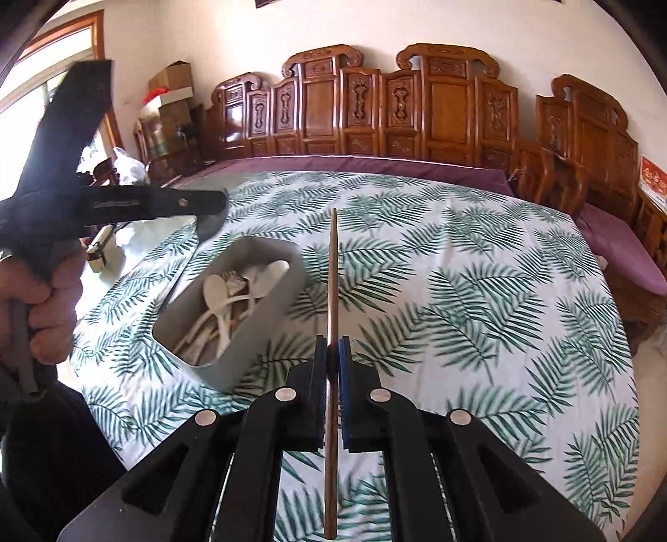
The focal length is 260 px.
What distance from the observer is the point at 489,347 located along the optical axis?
0.243 m

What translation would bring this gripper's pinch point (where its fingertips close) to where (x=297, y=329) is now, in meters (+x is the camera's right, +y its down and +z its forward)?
(-0.043, 0.020, 0.169)

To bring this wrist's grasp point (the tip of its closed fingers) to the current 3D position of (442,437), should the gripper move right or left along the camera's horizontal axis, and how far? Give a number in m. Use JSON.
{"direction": "right", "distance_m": 0.033}

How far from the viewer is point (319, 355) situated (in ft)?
0.338

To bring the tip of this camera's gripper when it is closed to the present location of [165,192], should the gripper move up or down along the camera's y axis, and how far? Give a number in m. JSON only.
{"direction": "up", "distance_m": 0.088}

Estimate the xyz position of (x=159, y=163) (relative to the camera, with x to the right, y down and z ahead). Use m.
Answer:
(-1.238, -0.847, 1.396)

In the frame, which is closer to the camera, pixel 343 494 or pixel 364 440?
pixel 364 440

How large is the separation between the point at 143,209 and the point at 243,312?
22.7 centimetres

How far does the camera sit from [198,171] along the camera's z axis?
5.023ft

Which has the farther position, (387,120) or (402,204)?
(387,120)

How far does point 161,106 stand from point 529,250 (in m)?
2.240

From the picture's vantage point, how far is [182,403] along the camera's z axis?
0.229 metres

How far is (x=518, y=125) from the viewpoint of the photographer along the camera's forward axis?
0.800 m

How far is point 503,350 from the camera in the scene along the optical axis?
0.236 meters

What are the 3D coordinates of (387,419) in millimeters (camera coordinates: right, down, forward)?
(17, 41, 68)

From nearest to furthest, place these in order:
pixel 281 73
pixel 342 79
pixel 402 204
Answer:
pixel 402 204 → pixel 342 79 → pixel 281 73

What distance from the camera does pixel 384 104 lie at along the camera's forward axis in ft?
3.453

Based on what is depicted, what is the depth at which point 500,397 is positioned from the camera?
0.648 feet

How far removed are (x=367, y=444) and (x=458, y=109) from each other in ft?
4.367

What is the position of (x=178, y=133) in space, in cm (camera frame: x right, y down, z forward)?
(-112.8, -108.6, 140.6)

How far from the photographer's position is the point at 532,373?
0.205 metres

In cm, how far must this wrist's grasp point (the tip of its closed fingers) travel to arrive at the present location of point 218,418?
7.4

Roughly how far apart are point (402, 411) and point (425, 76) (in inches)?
54.35

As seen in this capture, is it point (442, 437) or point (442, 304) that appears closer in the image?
point (442, 437)

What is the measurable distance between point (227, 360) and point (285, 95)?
1.593 m

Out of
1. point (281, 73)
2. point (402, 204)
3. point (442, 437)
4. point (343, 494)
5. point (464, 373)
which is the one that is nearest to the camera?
point (442, 437)

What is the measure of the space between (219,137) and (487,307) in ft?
6.701
